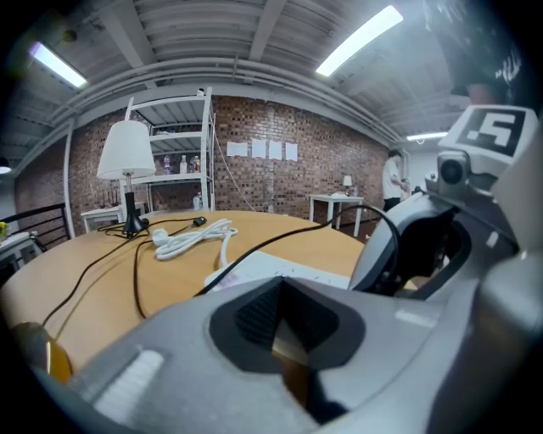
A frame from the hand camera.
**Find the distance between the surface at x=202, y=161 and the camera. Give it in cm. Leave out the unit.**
101.0

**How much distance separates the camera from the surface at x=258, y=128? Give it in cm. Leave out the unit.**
160.1

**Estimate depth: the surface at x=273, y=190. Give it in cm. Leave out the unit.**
187.8

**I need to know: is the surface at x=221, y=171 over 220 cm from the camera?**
No

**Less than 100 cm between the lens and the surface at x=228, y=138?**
No

